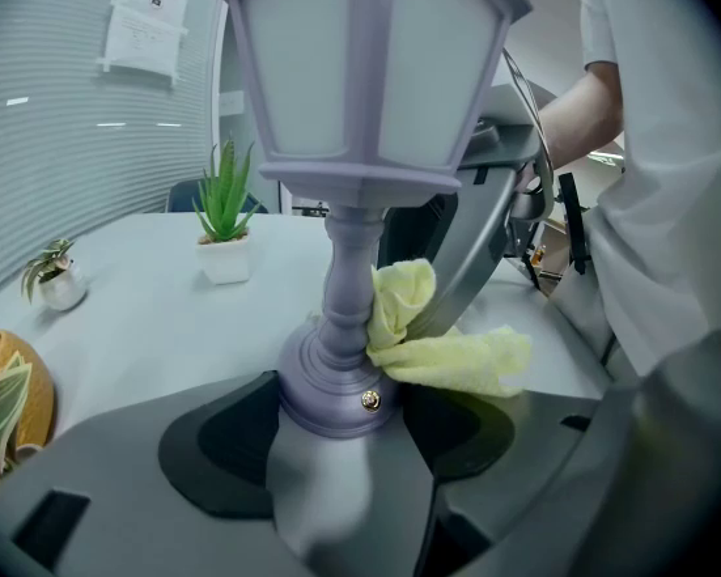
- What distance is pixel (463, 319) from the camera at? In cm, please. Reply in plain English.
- Pixel (463, 319) appears at a camera distance of 17.6 cm.
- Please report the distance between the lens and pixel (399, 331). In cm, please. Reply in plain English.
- From the lens, pixel (399, 331) is about 9.0 cm away.
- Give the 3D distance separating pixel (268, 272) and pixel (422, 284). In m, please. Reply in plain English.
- The 3D distance between pixel (268, 272) and pixel (422, 284) comes to 0.176 m.
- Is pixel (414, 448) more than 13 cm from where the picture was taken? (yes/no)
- no
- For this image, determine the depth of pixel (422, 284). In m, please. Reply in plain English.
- Relative to the camera, pixel (422, 284) sits at a depth of 0.074 m.
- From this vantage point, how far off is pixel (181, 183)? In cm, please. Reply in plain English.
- Pixel (181, 183) appears at a camera distance of 50.1 cm.
